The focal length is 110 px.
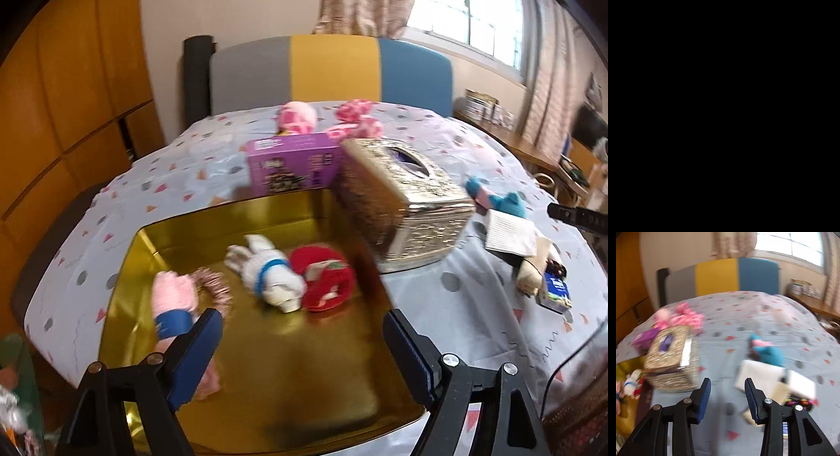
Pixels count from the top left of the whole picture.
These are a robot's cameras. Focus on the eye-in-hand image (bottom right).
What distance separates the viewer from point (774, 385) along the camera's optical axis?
188 mm

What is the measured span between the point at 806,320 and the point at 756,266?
0.613 m

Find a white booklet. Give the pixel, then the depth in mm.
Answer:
[757,375], 222 mm

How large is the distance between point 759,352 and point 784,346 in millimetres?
134

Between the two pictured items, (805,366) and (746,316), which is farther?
(746,316)

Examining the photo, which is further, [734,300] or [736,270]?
[736,270]

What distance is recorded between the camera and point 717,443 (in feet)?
0.462

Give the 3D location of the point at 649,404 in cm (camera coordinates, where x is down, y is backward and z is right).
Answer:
(15.8, -19.4, -21.3)

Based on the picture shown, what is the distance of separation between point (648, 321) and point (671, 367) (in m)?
0.735

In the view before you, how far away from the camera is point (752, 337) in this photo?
0.338m

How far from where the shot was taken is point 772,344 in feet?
1.172

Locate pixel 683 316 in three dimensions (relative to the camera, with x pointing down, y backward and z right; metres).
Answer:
(-0.108, -0.372, -0.168)

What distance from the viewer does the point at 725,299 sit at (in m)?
0.705

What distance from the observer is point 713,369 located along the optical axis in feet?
0.962

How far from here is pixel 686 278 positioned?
831 mm

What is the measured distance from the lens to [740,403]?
214mm

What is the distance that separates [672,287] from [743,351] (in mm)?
1032

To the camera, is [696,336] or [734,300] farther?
[734,300]
